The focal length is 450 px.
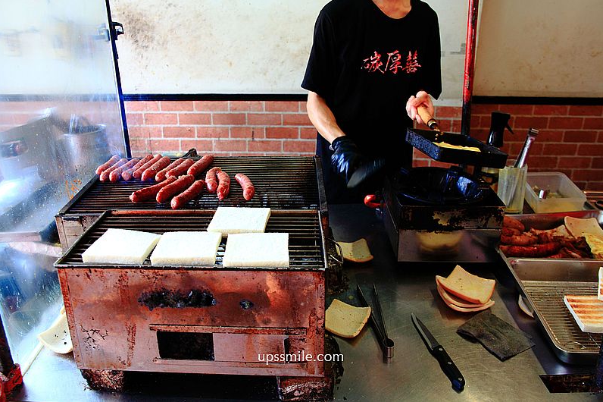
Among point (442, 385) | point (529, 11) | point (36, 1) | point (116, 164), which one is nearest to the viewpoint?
point (442, 385)

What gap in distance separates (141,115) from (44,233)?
8.37 ft

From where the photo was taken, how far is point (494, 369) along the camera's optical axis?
1527 millimetres

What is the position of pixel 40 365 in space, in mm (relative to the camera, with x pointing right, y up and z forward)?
(-896, -565, 1555)

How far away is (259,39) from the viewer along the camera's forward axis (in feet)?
13.2

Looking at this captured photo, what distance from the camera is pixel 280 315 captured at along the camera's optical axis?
1.36 metres

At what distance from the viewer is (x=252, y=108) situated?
420cm

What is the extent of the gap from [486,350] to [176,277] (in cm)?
110

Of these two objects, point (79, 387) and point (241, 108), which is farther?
point (241, 108)

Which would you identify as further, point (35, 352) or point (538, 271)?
point (538, 271)

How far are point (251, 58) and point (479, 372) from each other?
10.9ft

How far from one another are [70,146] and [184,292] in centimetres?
131

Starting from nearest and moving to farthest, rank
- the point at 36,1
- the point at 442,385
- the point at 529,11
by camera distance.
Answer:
the point at 442,385
the point at 36,1
the point at 529,11

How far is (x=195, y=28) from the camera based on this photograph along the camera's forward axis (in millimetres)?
3989

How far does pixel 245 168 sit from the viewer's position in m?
2.46

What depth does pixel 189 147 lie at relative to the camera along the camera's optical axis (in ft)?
14.2

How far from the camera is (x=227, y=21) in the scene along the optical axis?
13.0 feet

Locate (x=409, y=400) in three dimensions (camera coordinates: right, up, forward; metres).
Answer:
(0.34, -0.62, 1.42)

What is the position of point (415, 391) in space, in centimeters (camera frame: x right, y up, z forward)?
(36, -61, 145)

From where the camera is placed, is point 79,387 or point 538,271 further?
point 538,271

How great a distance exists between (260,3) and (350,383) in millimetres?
3399

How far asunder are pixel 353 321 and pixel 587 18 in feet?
12.3

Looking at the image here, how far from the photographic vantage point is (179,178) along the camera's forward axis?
2.11 meters
